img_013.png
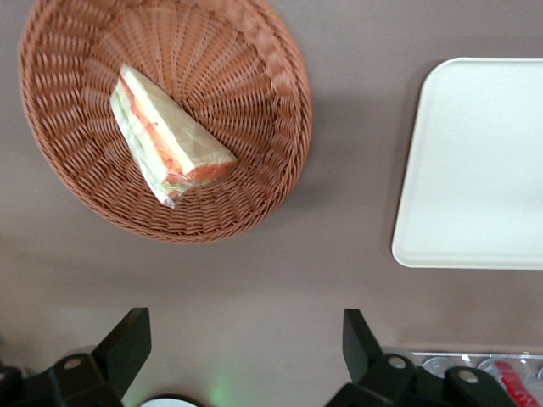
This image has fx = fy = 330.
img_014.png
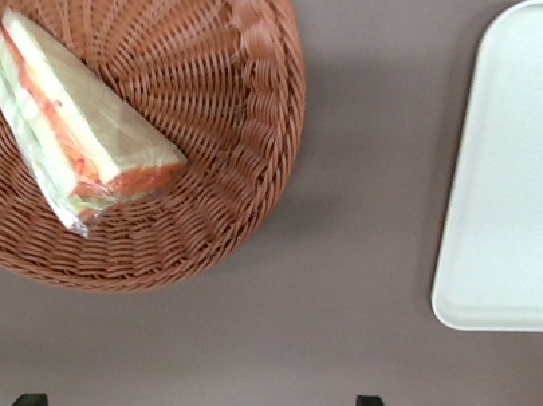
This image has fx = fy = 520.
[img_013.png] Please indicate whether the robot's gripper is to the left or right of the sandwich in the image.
Right
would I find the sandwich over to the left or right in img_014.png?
Left
